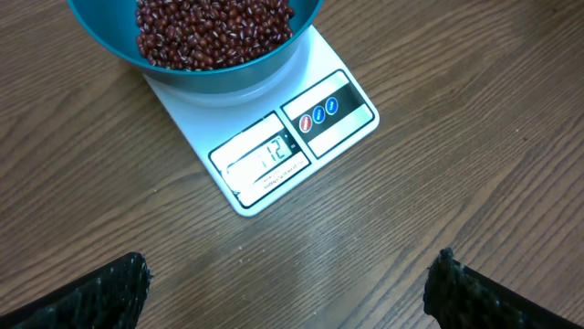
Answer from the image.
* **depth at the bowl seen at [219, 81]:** 18.6 centimetres.
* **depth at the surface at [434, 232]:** 26.2 centimetres.
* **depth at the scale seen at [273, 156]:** 24.8 centimetres.
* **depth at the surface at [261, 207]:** 24.1 centimetres.
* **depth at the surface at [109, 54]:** 27.5 centimetres.
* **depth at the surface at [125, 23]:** 22.4 centimetres.
